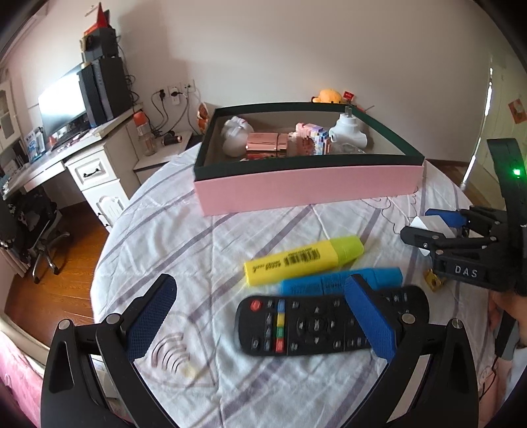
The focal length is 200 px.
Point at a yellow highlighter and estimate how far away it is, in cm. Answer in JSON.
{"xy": [303, 260], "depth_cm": 15.4}
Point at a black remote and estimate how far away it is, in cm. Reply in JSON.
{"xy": [313, 326], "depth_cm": 11.5}
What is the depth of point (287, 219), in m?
0.204
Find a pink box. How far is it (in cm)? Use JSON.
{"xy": [306, 188], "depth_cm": 20.4}
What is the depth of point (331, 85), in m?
1.105
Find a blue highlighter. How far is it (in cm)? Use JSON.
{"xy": [339, 280], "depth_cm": 14.0}
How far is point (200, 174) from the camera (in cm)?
18.5
